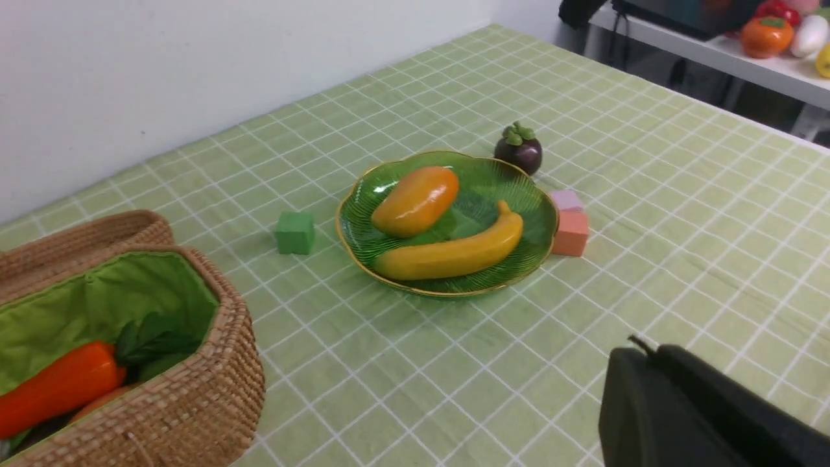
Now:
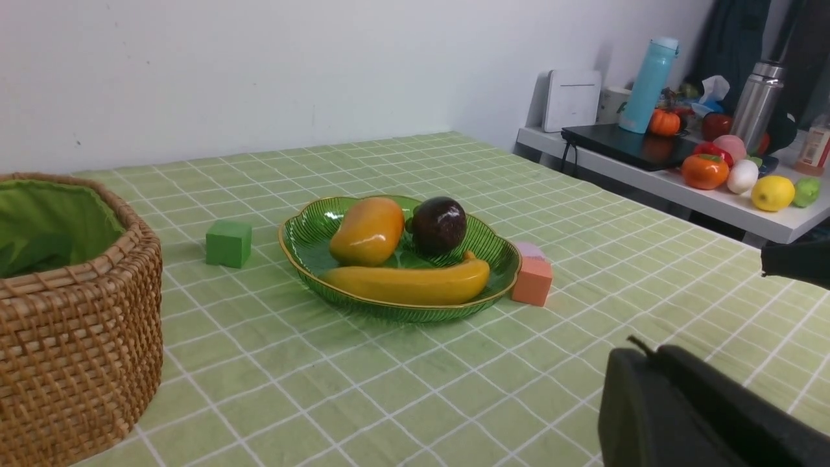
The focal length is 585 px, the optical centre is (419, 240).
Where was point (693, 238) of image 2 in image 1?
[740, 138]
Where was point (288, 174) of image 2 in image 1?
[334, 124]
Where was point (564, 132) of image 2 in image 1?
[614, 2]
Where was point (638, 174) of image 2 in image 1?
[692, 45]
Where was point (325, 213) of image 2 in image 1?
[374, 188]
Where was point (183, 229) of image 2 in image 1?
[254, 215]
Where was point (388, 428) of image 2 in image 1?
[449, 409]
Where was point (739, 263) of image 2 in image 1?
[785, 166]
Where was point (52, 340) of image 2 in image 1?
[186, 414]
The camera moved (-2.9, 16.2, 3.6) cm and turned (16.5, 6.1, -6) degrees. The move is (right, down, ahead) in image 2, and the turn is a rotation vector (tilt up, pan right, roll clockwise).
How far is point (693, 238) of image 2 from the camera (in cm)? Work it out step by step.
Match in image 1: (740, 138)
Lens distortion: small
Without the rotation = (740, 138) rotated by (-16.5, -6.1, 6) degrees = (663, 338)
Shift in y = 338 - 238 = 100 px
Pixels from centre = 338 - 240 = 98 px
Depth = (focal length × move down - pixels from centre × move ahead) / shift = (585 × 16.2 - 98 × 3.6) / 100 = (9477 - 352.8) / 100 = 9124.2 / 100 = 91.2 cm
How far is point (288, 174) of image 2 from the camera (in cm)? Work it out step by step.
Match in image 1: (334, 124)
Lens distortion: small
Without the rotation = (334, 124) rotated by (-16.5, -6.1, 6) degrees = (275, 282)
Shift in y = 282 - 174 = 108 px
Pixels from centre = 282 - 240 = 42 px
Depth = (focal length × move down - pixels from centre × move ahead) / shift = (585 × 16.2 - 42 × 3.6) / 108 = (9477 - 151.2) / 108 = 9325.8 / 108 = 86.3 cm
